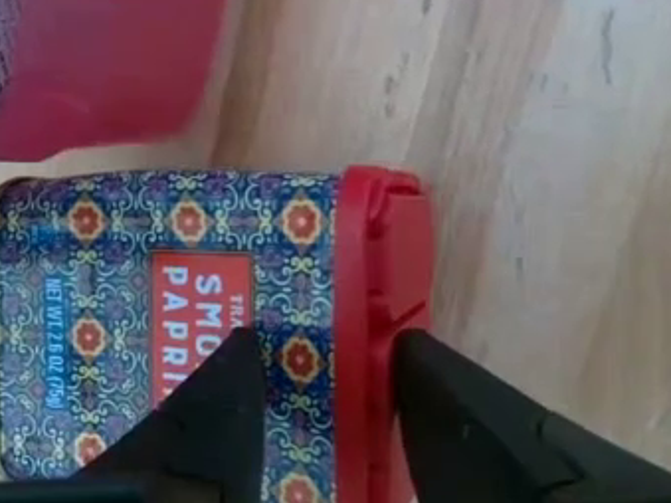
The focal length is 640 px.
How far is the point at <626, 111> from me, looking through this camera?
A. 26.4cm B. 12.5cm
B
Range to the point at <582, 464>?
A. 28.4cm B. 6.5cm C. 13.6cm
B
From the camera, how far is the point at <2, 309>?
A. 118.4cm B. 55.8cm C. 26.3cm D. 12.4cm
D
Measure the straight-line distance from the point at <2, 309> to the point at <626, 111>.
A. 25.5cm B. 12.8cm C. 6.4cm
B
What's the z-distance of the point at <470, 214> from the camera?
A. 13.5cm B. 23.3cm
A
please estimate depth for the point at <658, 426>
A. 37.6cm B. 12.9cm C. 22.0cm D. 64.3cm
B
